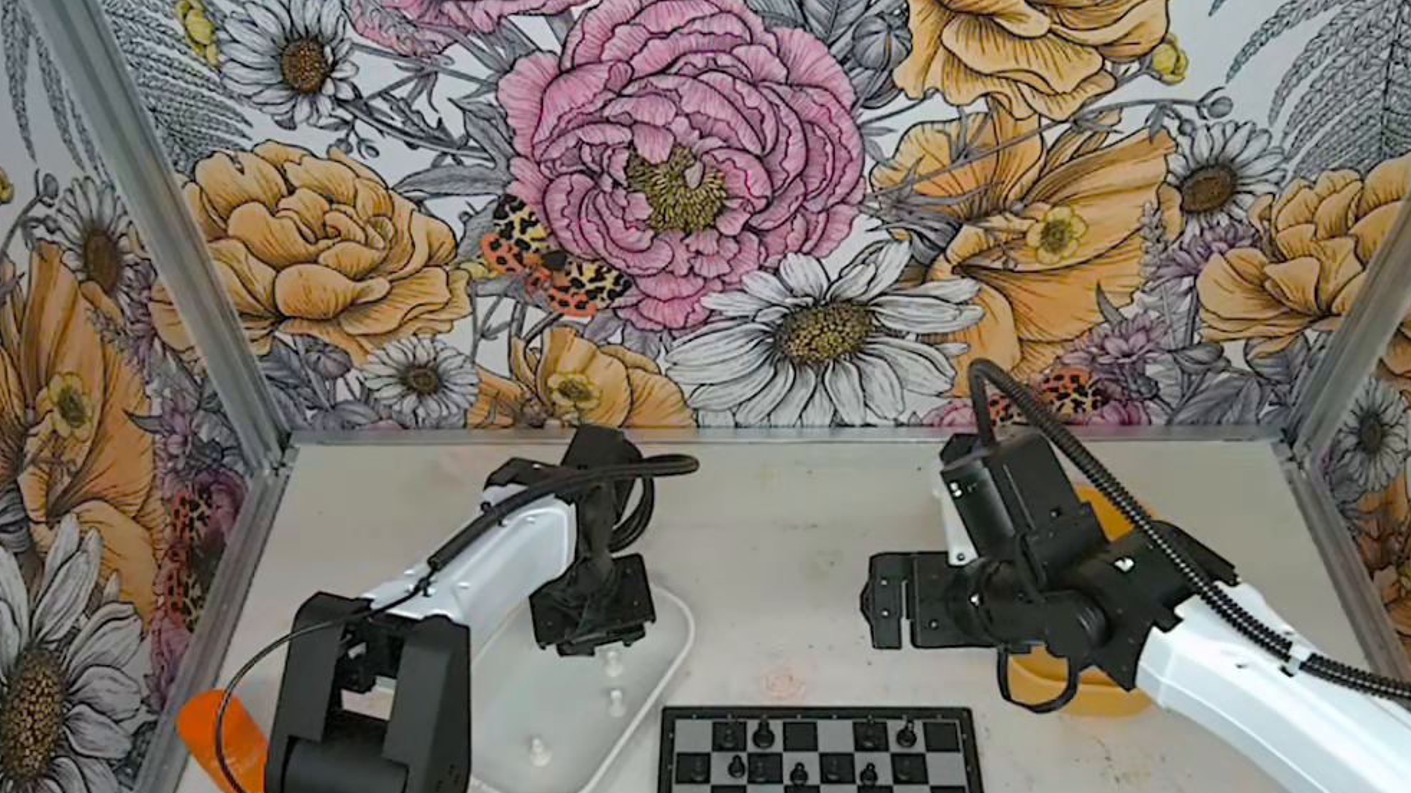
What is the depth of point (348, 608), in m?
0.58
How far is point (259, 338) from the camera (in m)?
1.18
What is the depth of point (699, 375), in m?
1.22
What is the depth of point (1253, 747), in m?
0.53
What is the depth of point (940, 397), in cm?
125.8
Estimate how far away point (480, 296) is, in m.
1.15
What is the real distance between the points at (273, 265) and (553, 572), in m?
0.60
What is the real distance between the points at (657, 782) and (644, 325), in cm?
49.6
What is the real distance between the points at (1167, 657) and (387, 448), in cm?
96.9
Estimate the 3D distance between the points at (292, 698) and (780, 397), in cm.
77.8
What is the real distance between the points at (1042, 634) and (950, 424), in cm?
70.9
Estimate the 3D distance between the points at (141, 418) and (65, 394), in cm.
11.5
